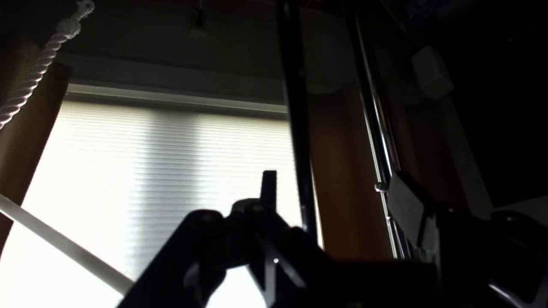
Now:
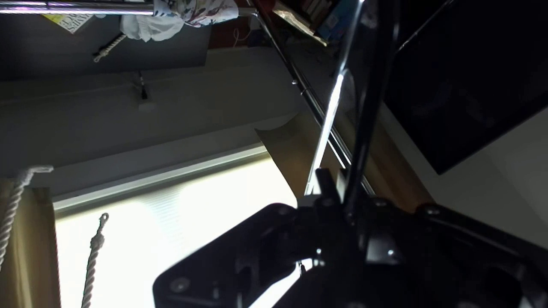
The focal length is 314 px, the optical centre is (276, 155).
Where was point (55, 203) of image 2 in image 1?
[70, 84]
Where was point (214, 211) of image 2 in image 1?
[221, 151]
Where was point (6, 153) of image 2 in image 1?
[50, 27]
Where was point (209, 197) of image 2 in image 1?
[221, 136]
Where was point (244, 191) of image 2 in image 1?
[260, 144]
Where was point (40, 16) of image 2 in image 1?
out of view
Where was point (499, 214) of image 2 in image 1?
out of view
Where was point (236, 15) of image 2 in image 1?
out of view
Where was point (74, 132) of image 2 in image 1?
[119, 32]
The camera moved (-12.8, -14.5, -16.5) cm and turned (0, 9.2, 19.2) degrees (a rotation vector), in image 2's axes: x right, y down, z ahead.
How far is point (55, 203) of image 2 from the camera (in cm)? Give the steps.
Match in image 1: (70, 84)
Lens distortion: small
With the camera's turn undone = (70, 84) rotated by (0, -9.2, -19.2) degrees = (-25, 165)
Parallax in x = -25 - 55 = -80 px
Pixels from centre = -25 - 276 = -301 px
Depth = (focal length * move right - pixels from centre * move ahead) / parallax = (314 * (-12.8) - (-301) * (-16.5)) / (-80) = (-4019.2 - 4966.5) / (-80) = -8985.7 / (-80) = 112.3 cm
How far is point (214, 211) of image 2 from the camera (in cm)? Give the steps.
Match in image 1: (221, 151)
Lens distortion: small
With the camera's turn undone = (221, 151) rotated by (0, -9.2, -19.2) degrees = (170, 179)
Parallax in x = 170 - 214 = -44 px
Pixels from centre = 170 - 276 = -106 px
Depth = (focal length * move right - pixels from centre * move ahead) / parallax = (314 * (-12.8) - (-106) * (-16.5)) / (-44) = (-4019.2 - 1749) / (-44) = -5768.2 / (-44) = 131.1 cm
